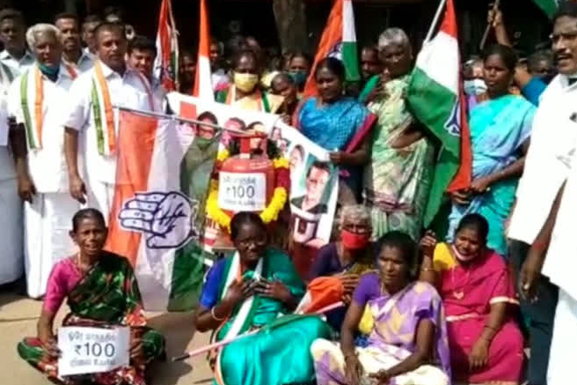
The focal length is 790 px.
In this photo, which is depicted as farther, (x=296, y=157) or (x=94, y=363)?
(x=296, y=157)

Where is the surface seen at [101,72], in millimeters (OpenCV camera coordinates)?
(-1113, -713, 4690)

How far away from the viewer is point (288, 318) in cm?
385

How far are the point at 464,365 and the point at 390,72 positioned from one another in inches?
67.6

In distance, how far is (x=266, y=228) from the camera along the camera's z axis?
14.4 feet

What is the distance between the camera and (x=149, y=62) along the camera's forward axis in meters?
4.96

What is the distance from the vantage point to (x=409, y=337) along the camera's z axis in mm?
3631

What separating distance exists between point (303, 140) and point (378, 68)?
1516 millimetres

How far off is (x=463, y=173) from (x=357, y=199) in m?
0.67

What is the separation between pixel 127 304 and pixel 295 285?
855mm

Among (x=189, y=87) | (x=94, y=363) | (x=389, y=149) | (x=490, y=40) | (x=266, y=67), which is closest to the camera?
(x=94, y=363)

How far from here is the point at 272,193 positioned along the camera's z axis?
15.0 ft

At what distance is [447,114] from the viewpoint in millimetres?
4388

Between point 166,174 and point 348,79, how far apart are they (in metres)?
1.55

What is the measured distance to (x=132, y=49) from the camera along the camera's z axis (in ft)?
16.2

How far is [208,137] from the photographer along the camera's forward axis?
466 centimetres

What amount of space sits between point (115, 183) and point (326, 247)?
128 cm

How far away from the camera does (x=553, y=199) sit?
9.99 ft

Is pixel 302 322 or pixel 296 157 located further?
pixel 296 157

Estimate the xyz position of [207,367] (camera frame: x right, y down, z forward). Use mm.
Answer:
(-429, 923, 4143)

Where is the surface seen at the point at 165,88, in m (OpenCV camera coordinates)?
(-0.92, -0.77, 5.87)

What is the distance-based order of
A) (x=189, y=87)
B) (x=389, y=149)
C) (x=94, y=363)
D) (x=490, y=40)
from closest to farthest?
1. (x=94, y=363)
2. (x=389, y=149)
3. (x=189, y=87)
4. (x=490, y=40)

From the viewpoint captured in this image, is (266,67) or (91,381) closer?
(91,381)
